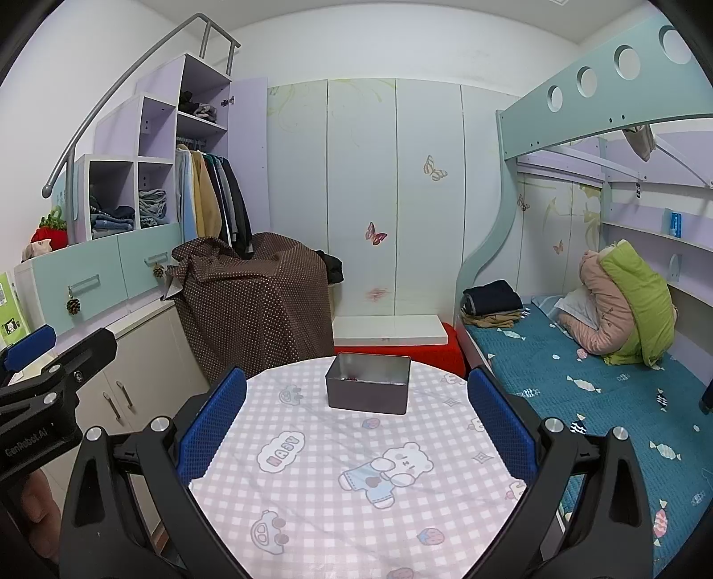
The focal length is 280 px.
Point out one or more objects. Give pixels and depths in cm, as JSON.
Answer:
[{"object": "grey metal box", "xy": [368, 389], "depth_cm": 43.9}, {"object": "pink checked cloth", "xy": [338, 463], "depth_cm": 34.3}, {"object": "teal sheet", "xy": [579, 382], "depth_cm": 77.8}]

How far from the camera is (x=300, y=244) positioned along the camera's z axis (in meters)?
1.236

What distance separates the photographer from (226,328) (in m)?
0.940

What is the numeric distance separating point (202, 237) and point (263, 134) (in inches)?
29.14

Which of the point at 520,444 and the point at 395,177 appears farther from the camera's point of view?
the point at 395,177

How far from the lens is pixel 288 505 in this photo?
0.267m

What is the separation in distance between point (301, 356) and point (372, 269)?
0.795 metres

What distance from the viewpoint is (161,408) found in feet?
2.446

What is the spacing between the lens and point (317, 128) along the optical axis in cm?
137.4

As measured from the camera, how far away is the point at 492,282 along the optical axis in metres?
1.536

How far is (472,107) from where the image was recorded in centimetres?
124.7

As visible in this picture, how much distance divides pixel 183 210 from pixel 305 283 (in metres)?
0.643

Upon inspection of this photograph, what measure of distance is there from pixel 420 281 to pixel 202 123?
1535 mm

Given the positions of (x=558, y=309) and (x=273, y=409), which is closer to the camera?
(x=273, y=409)

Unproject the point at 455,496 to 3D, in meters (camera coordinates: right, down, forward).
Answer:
(0.129, 0.268, 0.266)

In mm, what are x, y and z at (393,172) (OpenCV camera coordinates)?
(205, -653, 1425)

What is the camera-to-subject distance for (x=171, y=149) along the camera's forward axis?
2.962 ft

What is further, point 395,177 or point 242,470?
point 395,177
